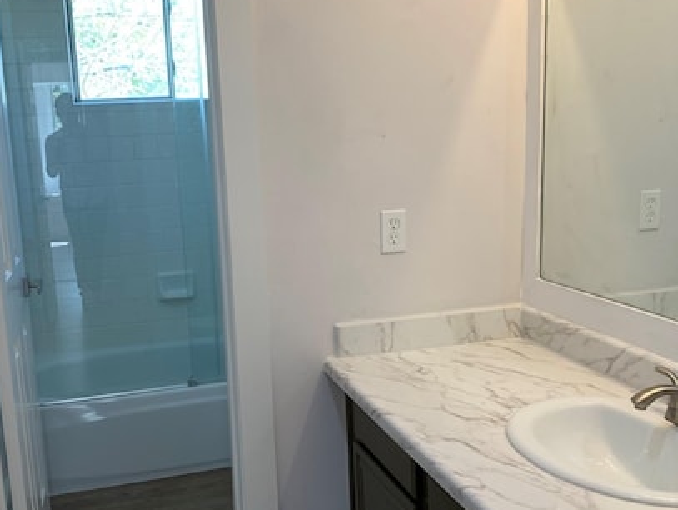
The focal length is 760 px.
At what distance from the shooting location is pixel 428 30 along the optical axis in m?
2.03

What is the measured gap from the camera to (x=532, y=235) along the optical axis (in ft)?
7.09

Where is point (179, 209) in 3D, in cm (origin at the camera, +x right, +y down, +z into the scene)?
(-76, -22, 357)

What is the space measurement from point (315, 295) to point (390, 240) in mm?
253

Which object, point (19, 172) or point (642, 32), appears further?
point (19, 172)

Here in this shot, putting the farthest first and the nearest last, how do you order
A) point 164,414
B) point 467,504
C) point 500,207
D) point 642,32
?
point 164,414 > point 500,207 > point 642,32 > point 467,504

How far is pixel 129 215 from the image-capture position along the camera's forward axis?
138 inches

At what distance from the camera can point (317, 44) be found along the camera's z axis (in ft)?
6.38

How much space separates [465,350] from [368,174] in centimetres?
55

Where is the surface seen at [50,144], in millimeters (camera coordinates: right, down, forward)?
(-1299, -500, 3368)

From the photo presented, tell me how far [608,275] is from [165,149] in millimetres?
2251

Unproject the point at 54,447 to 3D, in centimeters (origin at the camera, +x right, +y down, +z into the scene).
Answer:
(-117, 79, 300)

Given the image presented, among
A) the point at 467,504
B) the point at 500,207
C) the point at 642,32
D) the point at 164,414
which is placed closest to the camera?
the point at 467,504

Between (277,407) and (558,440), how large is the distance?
79cm

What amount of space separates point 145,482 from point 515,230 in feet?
6.24

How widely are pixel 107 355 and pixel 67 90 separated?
1231 millimetres

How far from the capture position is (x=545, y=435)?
1562 millimetres

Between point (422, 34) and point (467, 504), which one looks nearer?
point (467, 504)

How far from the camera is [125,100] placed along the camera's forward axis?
3.47m

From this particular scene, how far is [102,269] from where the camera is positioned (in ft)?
11.5

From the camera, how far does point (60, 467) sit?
3.02m

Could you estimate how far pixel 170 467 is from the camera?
317 centimetres

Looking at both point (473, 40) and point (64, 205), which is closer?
point (473, 40)
